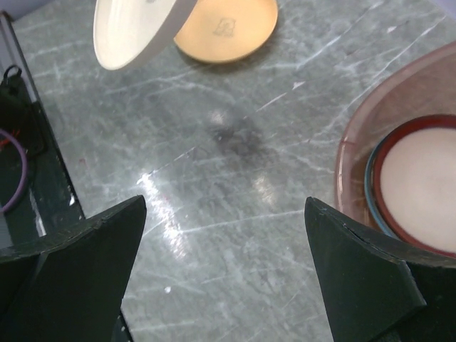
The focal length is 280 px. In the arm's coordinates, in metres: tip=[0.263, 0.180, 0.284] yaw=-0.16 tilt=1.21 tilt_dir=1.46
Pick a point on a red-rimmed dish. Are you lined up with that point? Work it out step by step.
Red-rimmed dish: pixel (420, 182)
Spot straight below the gripper: (256, 244)
Offset right in the image ≈ 0.221 m
Offset up in the image ≈ 0.074 m
Image right, in the arm's axes = (cos(yaw), sin(yaw)) = (cos(-0.16), sin(-0.16)) = (0.987, -0.159)
Image up, in the arm's axes = (-sin(yaw), cos(yaw)) = (0.159, 0.987)
Move = offset right × image right + offset up × image up = 0.221 × (0.987, -0.159) + 0.074 × (0.159, 0.987) = (0.230, 0.038) m
New position = tip + move = (0.263, 0.180) + (0.230, 0.038) = (0.493, 0.218) m
Length of the move = √(0.230² + 0.038²) = 0.233 m
Lined up (within 0.02 m)? 0.233 ≥ 0.02, so no
